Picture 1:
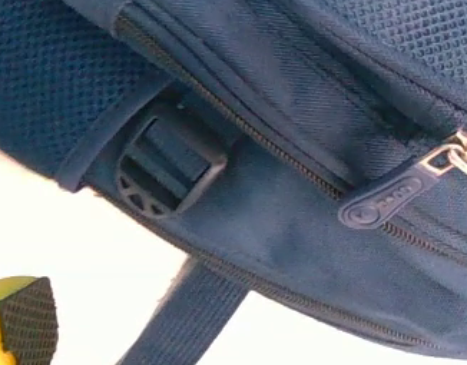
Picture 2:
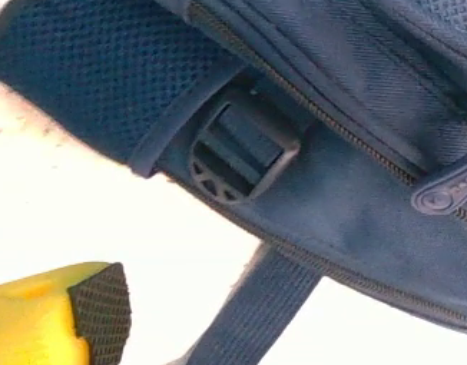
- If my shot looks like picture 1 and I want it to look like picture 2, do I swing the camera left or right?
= left
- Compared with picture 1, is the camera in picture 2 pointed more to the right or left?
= left
